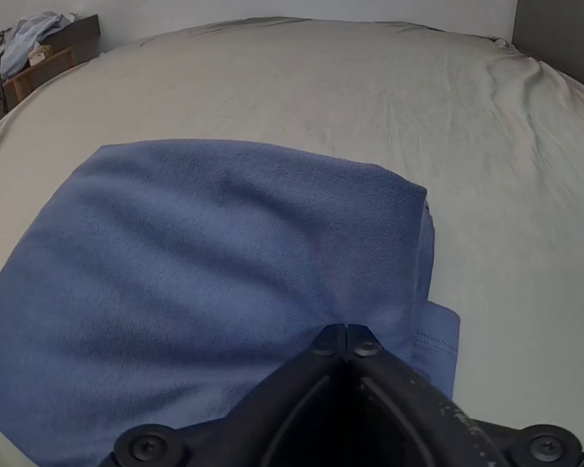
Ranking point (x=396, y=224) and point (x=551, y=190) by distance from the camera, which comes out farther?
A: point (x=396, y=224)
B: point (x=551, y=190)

B

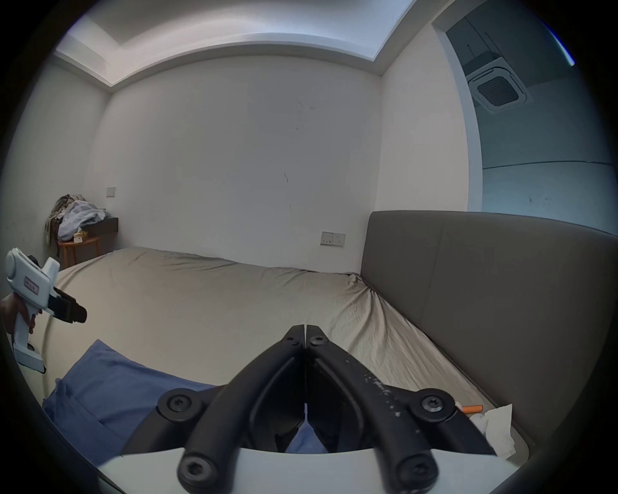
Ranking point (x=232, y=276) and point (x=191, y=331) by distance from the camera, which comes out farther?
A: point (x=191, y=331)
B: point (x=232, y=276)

B

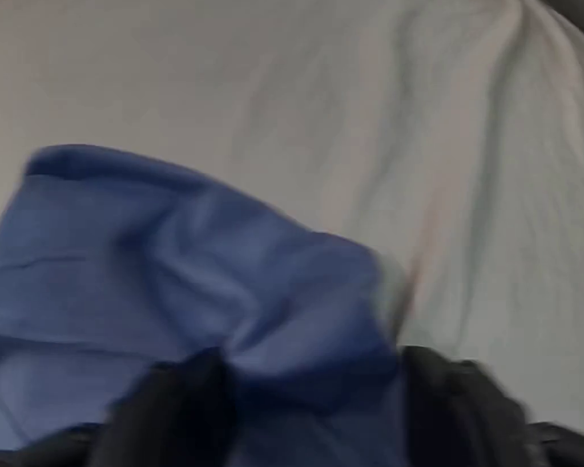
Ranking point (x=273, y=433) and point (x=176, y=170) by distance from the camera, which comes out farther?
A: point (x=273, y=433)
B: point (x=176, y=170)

B

